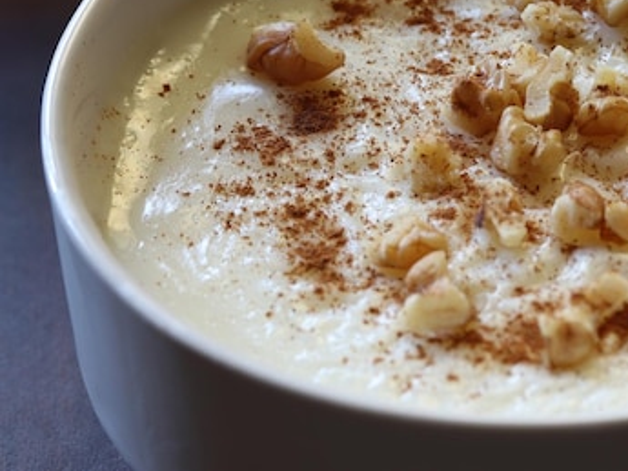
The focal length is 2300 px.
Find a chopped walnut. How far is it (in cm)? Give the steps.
Pixel: (292, 53)
Edges: (246, 46), (343, 62)
Size in pixels = sqrt((343 - 246)^2 + (62 - 46)^2) = 98 px
Real size ≈ 1.3 cm
Distance = focal length * real size / size in pixels = 2300 * 1.3 / 98 = 30.5 cm
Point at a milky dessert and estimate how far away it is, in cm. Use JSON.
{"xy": [543, 155], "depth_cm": 28.0}
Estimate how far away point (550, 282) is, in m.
0.266
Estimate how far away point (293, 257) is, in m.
0.271
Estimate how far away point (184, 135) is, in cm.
29.1
